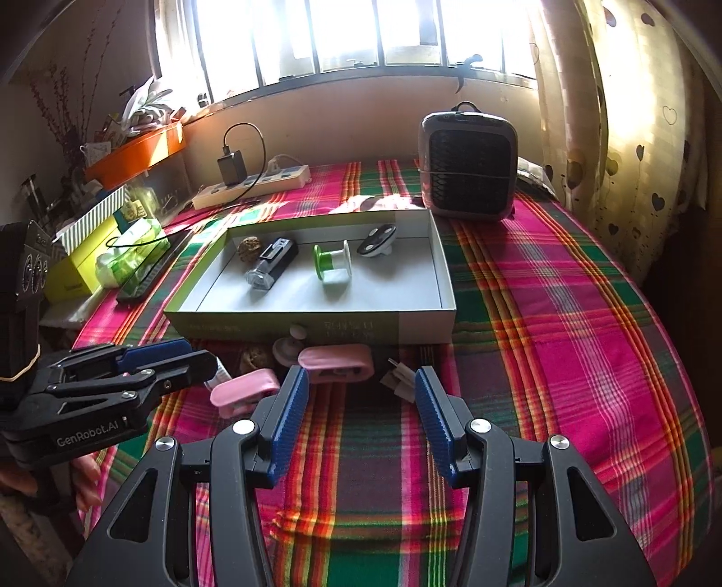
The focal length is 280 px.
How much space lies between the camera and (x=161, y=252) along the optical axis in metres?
0.382

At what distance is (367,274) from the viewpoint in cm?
26.0

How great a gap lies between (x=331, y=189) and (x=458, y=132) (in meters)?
0.251

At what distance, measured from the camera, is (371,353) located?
0.180 metres

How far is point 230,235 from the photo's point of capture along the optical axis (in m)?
0.309

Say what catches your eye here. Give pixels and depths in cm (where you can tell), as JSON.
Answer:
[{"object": "white cable plug", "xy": [404, 387]}, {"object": "shallow white box", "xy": [445, 280]}, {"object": "grey heater", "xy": [467, 167], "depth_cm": 26.6}]

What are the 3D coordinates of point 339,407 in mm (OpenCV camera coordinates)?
(-13, 67, 170)

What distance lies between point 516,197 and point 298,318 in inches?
15.48

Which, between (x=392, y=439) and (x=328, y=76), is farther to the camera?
(x=328, y=76)

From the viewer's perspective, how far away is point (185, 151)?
0.541 metres

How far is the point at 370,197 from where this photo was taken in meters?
0.394

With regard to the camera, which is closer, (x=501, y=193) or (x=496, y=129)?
(x=496, y=129)

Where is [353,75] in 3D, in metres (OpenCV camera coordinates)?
(-0.011, -0.485, 0.446)

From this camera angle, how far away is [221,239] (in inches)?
11.51

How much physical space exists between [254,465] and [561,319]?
0.242 metres

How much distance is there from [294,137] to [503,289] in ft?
1.841

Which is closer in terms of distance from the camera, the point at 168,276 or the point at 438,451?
the point at 438,451

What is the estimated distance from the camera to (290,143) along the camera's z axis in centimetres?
55.6
